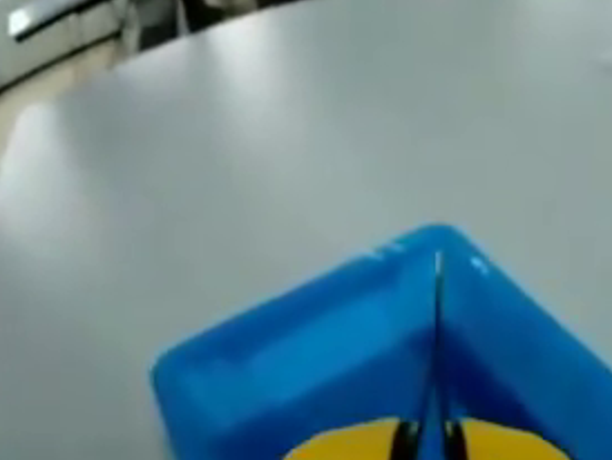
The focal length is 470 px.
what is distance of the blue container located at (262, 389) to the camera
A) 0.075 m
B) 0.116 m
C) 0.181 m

C

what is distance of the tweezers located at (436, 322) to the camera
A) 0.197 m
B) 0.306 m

A

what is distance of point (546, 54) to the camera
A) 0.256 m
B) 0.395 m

B

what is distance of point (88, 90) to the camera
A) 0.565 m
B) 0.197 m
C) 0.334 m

A

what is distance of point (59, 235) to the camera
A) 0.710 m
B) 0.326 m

B

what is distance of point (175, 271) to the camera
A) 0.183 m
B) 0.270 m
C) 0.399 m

B

